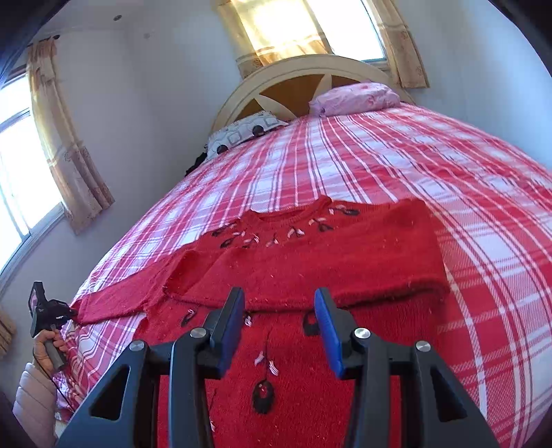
what's the real distance the bed at (396, 165) to the point at (189, 141)
Use a full sentence.
A straight line from the bed at (396, 165) to the point at (189, 141) would be 199.9 centimeters long.
Would the point at (131, 385) be farther from the viewpoint than the point at (311, 143)? Reply YES or NO.
NO
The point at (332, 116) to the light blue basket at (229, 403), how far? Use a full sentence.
I can't spot any light blue basket.
How far does the point at (435, 213) lie from the point of view of this shot? Use a full sentence.
From the lens, the point at (435, 213) is about 23.1 centimeters away.
